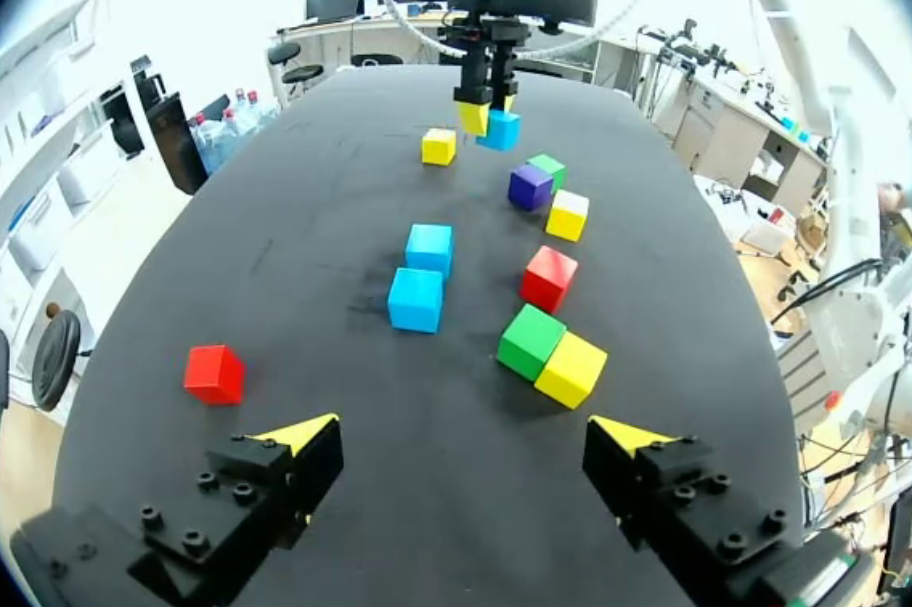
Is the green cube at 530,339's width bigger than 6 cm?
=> No
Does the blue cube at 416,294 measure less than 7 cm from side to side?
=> Yes
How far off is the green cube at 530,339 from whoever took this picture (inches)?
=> 7.7 in
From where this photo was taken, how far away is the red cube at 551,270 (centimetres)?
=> 22.7 cm
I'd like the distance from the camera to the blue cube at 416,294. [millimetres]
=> 210 mm
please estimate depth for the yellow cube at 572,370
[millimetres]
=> 183 mm
